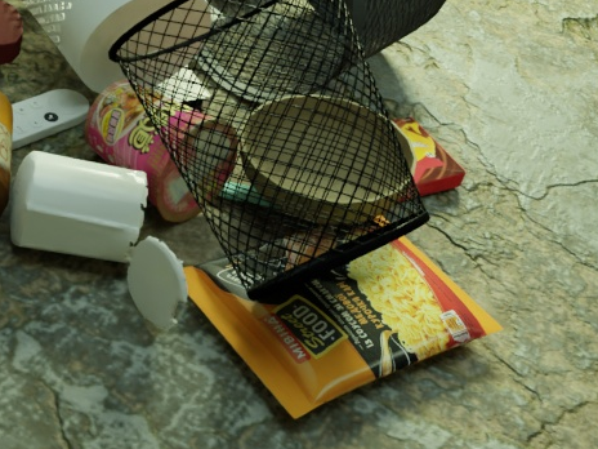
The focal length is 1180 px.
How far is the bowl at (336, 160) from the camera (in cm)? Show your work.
Endpoints: (241, 156), (411, 156)
Physical size ≈ 14.8 cm
Size in pixels = 411 − 241 = 170 px
Distance from the camera = focal length × physical size / size in pixels = 1180 × 14.8 / 170 = 102.7 cm
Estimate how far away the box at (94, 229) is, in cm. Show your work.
Endpoints: (12, 182), (186, 282)
Physical size ≈ 15.5 cm
Size in pixels = √((186 − 12)² + (282 − 182)²) = 201 px
Distance from the camera = focal length × physical size / size in pixels = 1180 × 15.5 / 201 = 91.0 cm
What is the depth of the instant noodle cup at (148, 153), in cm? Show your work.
Endpoints: (91, 104), (199, 210)
Physical size ≈ 13.0 cm
Size in pixels = √((199 − 91)² + (210 − 104)²) = 151 px
Distance from the camera = focal length × physical size / size in pixels = 1180 × 13.0 / 151 = 101.6 cm
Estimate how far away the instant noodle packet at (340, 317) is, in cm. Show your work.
Endpoints: (184, 269), (499, 329)
Physical size ≈ 25.4 cm
Size in pixels = √((499 − 184)² + (329 − 269)²) = 321 px
Distance from the camera = focal length × physical size / size in pixels = 1180 × 25.4 / 321 = 93.4 cm
